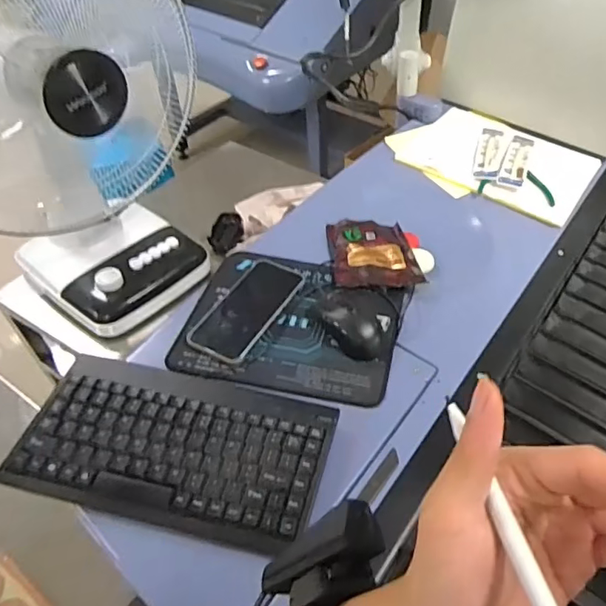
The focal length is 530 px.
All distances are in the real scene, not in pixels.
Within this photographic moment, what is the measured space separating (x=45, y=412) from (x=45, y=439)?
0.100 feet

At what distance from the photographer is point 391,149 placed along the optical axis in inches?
36.69

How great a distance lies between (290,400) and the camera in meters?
0.584

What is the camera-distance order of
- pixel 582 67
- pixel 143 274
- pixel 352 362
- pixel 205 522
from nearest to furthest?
pixel 205 522 → pixel 352 362 → pixel 582 67 → pixel 143 274

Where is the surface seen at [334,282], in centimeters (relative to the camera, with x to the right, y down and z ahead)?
(4.9, -3.0, 70.7)

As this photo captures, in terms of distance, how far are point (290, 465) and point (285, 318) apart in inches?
8.06

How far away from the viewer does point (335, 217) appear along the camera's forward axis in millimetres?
850

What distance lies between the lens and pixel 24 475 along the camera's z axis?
1.767 feet

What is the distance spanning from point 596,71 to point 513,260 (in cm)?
39.8

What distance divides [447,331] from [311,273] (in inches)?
7.87

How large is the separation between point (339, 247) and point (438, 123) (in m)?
0.394

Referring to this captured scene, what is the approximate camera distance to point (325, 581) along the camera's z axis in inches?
11.18

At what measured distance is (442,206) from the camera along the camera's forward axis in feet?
2.726

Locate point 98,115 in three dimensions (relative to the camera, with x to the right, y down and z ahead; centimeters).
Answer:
(-29.4, -28.3, 82.3)

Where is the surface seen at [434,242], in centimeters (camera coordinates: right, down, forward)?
(20.7, -9.5, 78.3)

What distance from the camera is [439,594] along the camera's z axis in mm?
213

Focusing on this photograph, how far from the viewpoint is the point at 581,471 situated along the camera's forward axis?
0.663ft

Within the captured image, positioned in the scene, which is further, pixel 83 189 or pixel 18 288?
pixel 18 288

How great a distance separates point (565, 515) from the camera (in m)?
0.231

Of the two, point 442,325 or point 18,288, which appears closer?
point 442,325

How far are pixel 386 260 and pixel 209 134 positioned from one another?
2.197 m

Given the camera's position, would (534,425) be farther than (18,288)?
No

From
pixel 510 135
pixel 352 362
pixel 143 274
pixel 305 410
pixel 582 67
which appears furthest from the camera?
pixel 143 274
